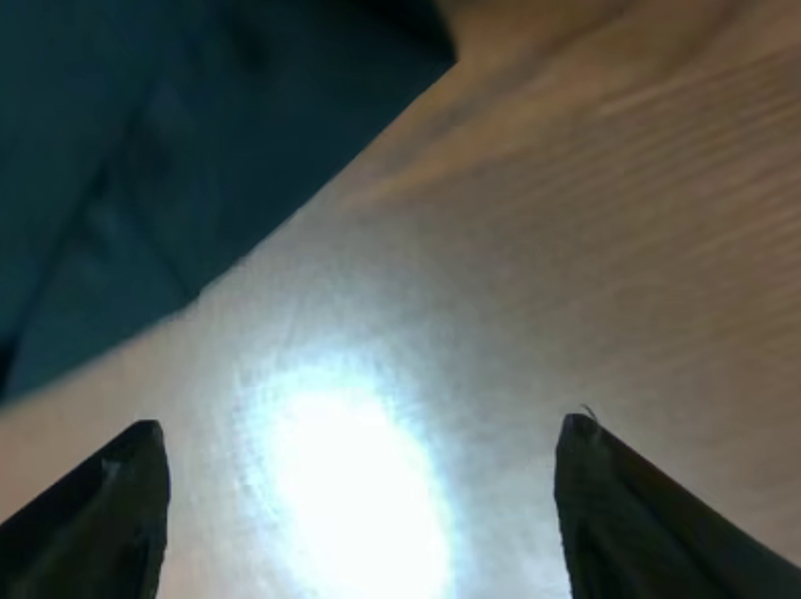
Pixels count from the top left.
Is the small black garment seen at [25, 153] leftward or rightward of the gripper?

left

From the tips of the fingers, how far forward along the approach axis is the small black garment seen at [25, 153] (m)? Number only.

0.107

